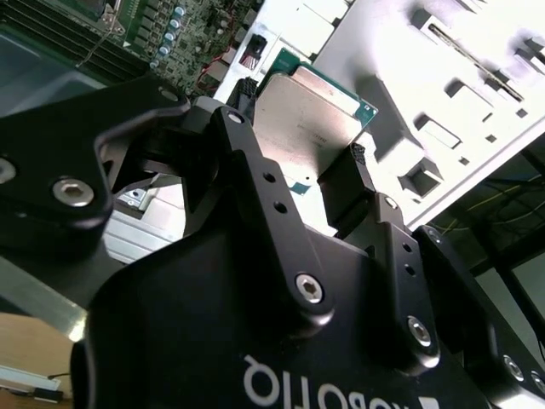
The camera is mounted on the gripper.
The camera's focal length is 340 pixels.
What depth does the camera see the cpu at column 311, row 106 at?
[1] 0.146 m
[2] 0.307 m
1
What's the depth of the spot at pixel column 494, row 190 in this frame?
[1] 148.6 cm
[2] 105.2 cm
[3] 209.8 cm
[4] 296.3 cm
1
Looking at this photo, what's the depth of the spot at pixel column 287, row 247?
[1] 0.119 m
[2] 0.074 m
2
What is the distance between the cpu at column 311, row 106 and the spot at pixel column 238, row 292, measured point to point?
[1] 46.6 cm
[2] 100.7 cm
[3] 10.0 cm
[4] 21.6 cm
3
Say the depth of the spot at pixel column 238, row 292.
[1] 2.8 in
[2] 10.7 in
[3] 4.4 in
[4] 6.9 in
1
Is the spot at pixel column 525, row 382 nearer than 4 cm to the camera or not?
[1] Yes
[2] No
2
